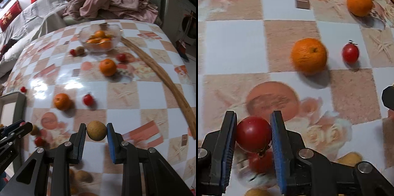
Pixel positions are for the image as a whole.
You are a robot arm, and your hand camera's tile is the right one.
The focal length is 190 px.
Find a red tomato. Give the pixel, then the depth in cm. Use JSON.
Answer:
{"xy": [253, 133], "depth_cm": 11.0}

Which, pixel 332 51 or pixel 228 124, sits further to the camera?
pixel 332 51

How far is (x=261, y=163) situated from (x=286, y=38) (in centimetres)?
13.2

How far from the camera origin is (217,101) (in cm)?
17.0

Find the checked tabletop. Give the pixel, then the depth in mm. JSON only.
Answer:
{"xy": [227, 44], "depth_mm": 183}

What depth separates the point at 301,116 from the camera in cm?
19.2

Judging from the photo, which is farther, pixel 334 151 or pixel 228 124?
pixel 334 151

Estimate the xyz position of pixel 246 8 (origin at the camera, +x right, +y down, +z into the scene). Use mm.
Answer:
(-54, -102, 198)

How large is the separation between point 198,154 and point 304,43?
0.458ft

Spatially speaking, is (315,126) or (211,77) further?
(315,126)

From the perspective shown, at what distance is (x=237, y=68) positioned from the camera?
0.182 metres

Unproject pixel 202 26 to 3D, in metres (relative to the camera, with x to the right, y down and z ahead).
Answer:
(-0.099, -0.076, 0.179)

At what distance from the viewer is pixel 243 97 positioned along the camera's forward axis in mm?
178

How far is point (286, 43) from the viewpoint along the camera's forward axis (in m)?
0.203

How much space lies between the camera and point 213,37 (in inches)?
7.09

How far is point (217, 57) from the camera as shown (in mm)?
178

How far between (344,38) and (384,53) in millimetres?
67

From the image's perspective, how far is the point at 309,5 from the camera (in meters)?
0.225

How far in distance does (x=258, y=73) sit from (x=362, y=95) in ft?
0.400
